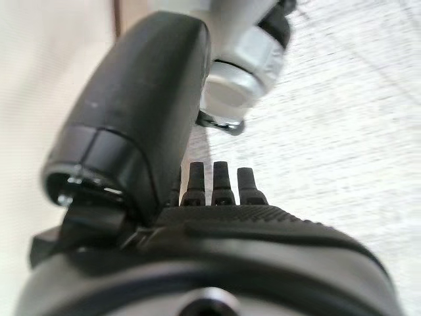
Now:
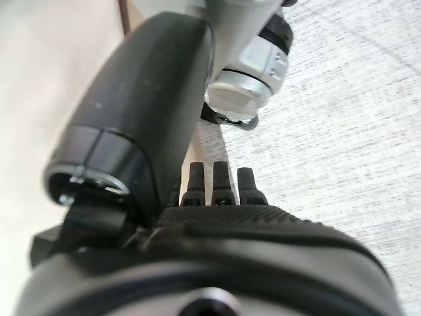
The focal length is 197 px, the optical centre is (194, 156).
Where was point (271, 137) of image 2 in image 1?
[256, 144]
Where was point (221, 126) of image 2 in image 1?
[207, 128]
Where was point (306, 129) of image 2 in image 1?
[292, 138]
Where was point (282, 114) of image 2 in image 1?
[269, 121]
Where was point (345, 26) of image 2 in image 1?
[337, 41]
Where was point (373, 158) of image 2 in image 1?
[352, 172]
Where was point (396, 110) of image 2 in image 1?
[377, 128]
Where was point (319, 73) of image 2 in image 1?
[308, 84]
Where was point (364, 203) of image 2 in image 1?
[340, 215]
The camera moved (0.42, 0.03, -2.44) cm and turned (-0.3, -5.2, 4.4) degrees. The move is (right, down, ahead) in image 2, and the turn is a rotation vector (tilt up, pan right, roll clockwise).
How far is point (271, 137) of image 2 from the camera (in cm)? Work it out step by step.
Same point in image 1: (256, 144)
Lens distortion: small
With the camera's turn undone = (256, 144) rotated by (0.3, 5.2, -4.4) degrees = (275, 137)
Shift in x = 275 - 271 = 4 px, too small to triangulate
Depth by eye ~ 54.9 cm
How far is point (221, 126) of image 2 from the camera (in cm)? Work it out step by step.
Same point in image 1: (207, 128)
Lens distortion: small
With the camera's turn undone = (207, 128) rotated by (0.3, 5.2, -4.4) degrees = (223, 125)
Shift in x = 223 - 221 = 2 px, too small to triangulate
Depth by eye ~ 58.3 cm
